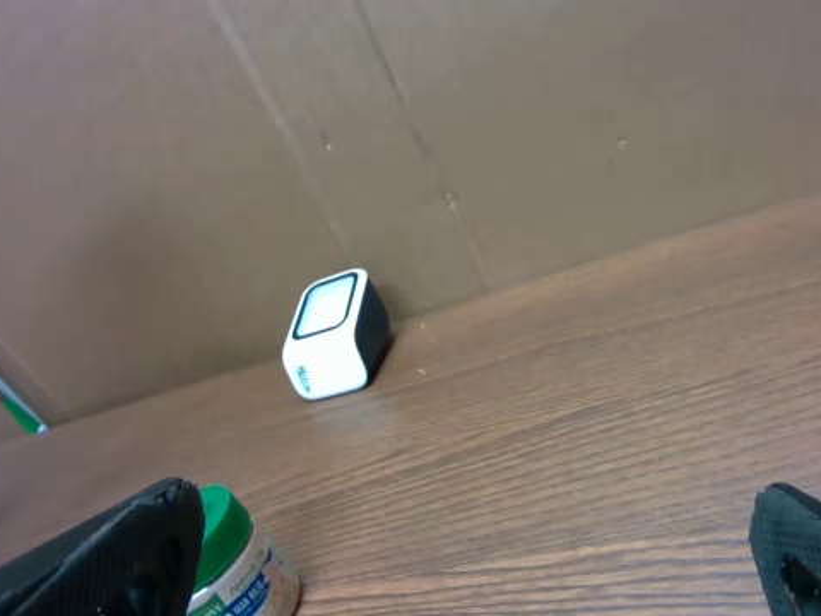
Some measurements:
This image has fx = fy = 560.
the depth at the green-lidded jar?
The depth is 31.0 cm.
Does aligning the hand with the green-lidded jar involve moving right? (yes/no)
No.
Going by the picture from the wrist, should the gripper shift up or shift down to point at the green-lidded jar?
Down, in the image.
